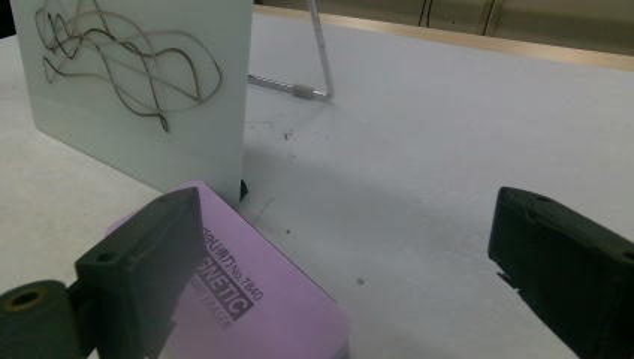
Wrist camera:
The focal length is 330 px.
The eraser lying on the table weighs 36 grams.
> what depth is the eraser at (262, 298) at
11.8cm
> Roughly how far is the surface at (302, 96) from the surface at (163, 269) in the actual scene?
23.3cm
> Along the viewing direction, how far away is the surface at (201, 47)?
15.2cm
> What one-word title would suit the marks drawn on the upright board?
Scribbles
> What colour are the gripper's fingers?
The gripper's fingers are black.
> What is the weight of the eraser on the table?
The eraser weighs 36 grams.
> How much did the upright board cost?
Can't tell from the photo.
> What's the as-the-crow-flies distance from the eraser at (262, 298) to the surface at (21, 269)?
13.8cm
